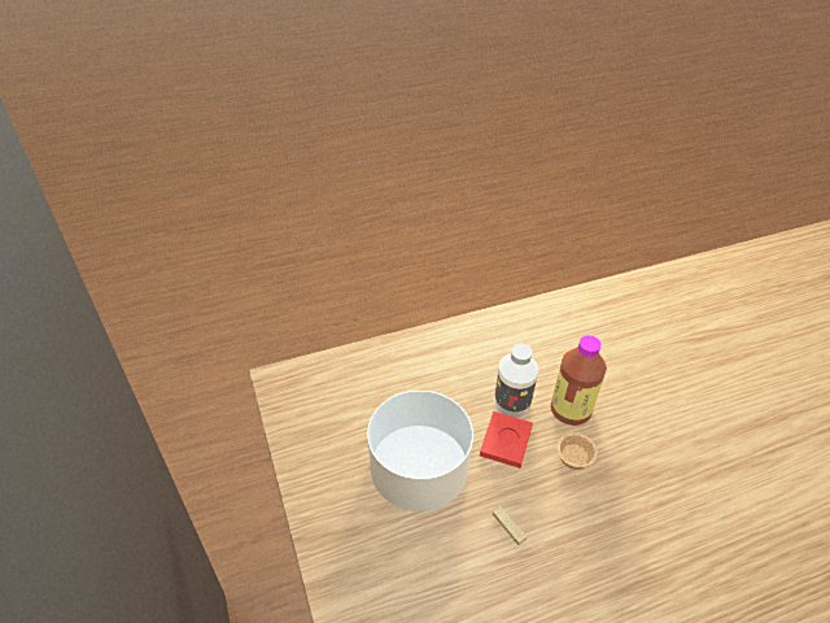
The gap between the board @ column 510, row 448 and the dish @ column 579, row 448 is 1.6 inches.
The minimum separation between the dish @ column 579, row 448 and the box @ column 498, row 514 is 4.5 inches.
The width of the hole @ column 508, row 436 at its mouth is 1.2 inches.
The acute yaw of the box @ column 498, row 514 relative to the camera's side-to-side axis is 55°.
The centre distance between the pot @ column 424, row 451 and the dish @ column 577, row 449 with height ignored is 9.0 inches.
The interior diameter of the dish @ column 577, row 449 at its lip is 1.9 inches.
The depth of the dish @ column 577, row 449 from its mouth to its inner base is 0.6 inches.
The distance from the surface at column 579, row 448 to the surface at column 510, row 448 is 4.1 inches.
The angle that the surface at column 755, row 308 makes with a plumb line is 90°.
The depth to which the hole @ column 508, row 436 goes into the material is 0.2 inches.
